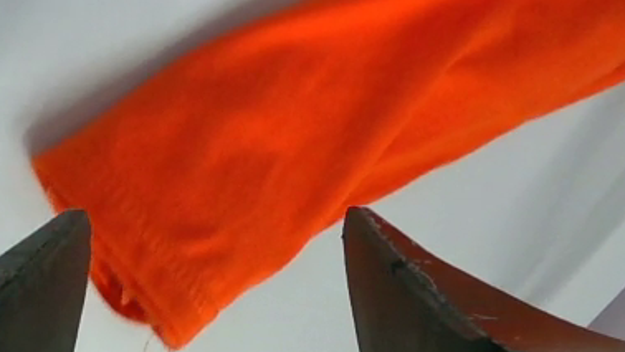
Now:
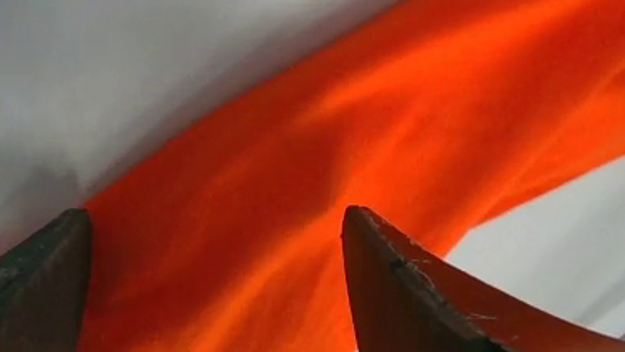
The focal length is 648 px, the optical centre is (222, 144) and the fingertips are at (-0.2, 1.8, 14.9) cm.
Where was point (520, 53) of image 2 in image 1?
[386, 35]
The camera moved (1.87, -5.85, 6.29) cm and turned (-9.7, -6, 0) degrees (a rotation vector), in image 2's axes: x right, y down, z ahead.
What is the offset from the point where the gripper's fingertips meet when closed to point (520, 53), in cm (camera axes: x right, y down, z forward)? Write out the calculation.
Same point in image 1: (386, 35)
Lens distortion: small
With the camera's turn undone = (386, 35) rotated by (9.7, 6, 0) degrees = (470, -88)
Shift in y = -88 − 53 = -141 px
Pixels from centre = -88 − 144 = -232 px
Depth = (focal length × move down − pixels from centre × move ahead) / shift = (648 × (-5.85) − (-232) × 6.29) / (-141) = (-3790.8 − (-1459.28)) / (-141) = -2331.52 / (-141) = 16.5 cm
Right of the camera = (x − centre x) × depth / focal length = (520 − 222) × 16.5 / 648 = 7.6 cm
Down from the camera = (y − centre y) × depth / focal length = (53 − 144) × 16.5 / 648 = -2.3 cm
From the fingertips = (right, down, depth) − fingertips = (7.6, -2.3, 16.5) − (-0.2, 1.8, 14.9) = (7.8, -4.1, 1.6) cm
Between the fingers? no
